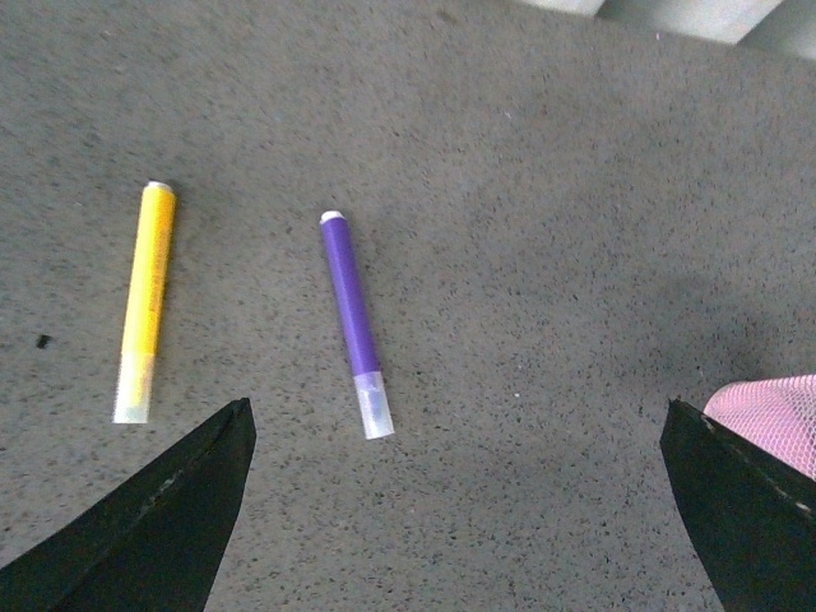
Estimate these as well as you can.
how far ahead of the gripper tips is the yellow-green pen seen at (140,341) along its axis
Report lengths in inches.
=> approximately 5.5 in
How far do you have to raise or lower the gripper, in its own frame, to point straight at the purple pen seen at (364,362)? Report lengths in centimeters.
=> down 9.1 cm
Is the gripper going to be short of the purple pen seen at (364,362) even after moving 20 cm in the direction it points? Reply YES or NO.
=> NO
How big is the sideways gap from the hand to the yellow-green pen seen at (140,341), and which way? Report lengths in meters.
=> left 0.144 m
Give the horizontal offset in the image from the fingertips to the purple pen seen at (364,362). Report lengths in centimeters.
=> left 3.2 cm
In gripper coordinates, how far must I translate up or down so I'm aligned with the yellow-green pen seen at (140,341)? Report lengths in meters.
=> down 0.071 m
